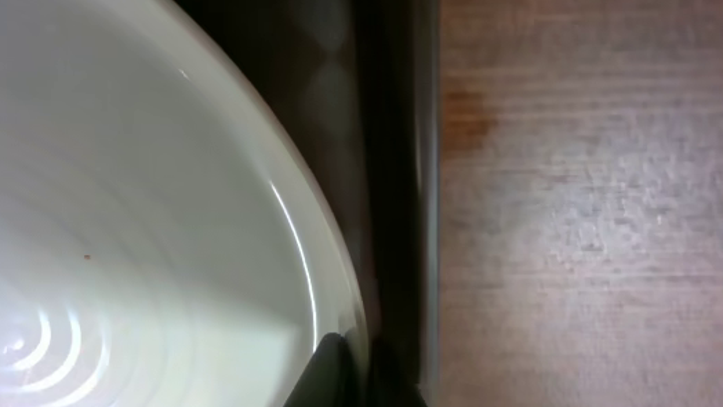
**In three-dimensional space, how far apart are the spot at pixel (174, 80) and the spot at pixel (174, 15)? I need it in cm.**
1.2

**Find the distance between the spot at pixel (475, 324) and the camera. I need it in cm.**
11.9

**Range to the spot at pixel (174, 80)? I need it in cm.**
8.5

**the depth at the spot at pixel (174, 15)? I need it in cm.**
8.2

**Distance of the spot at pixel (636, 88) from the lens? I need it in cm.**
8.8

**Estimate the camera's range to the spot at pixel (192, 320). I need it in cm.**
10.7

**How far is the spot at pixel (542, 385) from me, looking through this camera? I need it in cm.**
13.0

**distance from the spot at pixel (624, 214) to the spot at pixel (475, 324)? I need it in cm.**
4.5

